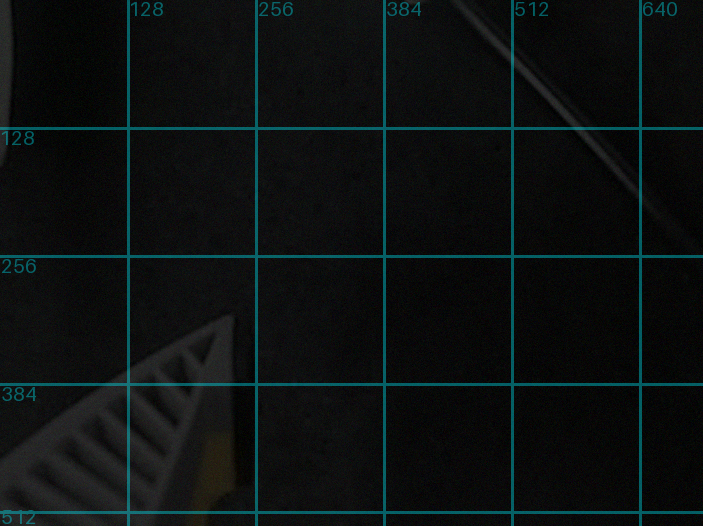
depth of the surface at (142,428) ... 11.0 cm
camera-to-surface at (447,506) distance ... 13.8 cm
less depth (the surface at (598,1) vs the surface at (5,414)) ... the surface at (598,1)
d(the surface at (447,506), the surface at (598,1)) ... 6.5 cm
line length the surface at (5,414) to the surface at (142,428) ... 5.3 cm
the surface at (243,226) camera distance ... 14.3 cm
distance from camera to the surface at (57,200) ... 15.0 cm
